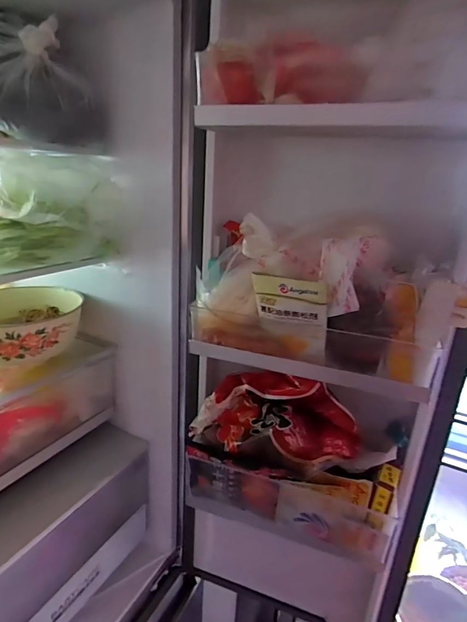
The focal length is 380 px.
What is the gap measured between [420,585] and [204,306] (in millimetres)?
1453

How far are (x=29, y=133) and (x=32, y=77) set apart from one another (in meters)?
0.068

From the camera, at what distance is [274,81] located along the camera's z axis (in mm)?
374

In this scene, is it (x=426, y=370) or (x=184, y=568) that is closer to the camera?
(x=426, y=370)

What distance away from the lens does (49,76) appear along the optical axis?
502mm

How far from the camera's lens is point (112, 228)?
23.55 inches

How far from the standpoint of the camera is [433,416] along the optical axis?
53.8 cm

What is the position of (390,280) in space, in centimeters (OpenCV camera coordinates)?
(16.0, -3.1, 38.5)

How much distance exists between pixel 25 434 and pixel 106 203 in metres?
0.381

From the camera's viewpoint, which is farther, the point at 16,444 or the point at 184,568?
the point at 184,568

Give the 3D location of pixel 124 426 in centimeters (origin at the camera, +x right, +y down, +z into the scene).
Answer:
(-21.9, 23.3, 76.4)

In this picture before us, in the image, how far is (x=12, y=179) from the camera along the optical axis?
476 mm

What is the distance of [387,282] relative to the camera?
1.276ft

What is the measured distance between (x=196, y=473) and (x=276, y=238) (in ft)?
1.192

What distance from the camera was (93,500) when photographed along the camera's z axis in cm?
68.0

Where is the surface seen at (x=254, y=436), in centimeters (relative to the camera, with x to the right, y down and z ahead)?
(2.7, 16.7, 50.5)

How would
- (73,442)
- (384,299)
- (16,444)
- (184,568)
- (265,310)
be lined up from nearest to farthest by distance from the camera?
(384,299)
(265,310)
(16,444)
(73,442)
(184,568)

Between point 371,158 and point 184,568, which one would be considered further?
point 184,568

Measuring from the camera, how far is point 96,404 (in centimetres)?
72.9

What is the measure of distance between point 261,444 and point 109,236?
388 millimetres

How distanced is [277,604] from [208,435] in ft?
1.575

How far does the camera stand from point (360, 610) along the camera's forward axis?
662 millimetres

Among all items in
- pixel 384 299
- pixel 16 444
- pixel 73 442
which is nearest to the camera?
pixel 384 299
